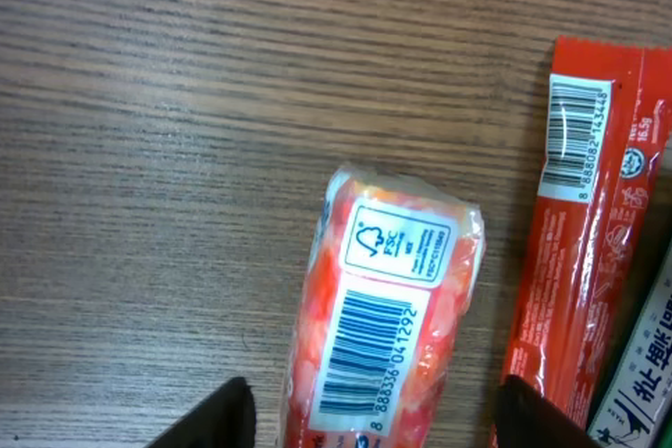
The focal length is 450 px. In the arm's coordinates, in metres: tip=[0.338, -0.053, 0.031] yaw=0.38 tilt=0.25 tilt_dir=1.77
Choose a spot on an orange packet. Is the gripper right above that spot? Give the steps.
Orange packet: pixel (384, 269)
Going straight down, the gripper lands at: (373, 401)
Gap right in the image ≈ 0.002 m
Gap up in the image ≈ 0.032 m
Image right, in the arm's axes = (cos(yaw), sin(yaw)) = (cos(0.38), sin(0.38)) = (0.929, 0.371)
Image up, in the arm's axes = (-sin(yaw), cos(yaw)) = (-0.371, 0.929)
Move = gap right × image right + gap up × image up = 0.002 × (0.929, 0.371) + 0.032 × (-0.371, 0.929) = (-0.010, 0.030) m
New position = tip + move = (0.338, -0.053) + (-0.010, 0.030) = (0.328, -0.023) m
Length of the move = √((-0.010)² + 0.030²) = 0.032 m
Lined up (within 0.02 m)? 0.032 ≥ 0.02, so no
